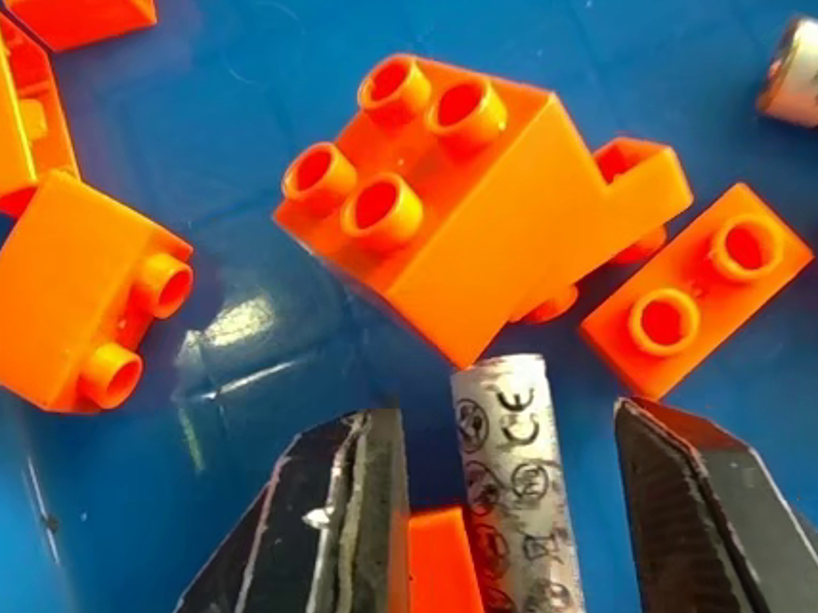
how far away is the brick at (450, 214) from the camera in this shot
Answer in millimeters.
Depth: 88 millimeters.

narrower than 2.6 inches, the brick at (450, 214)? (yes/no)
yes

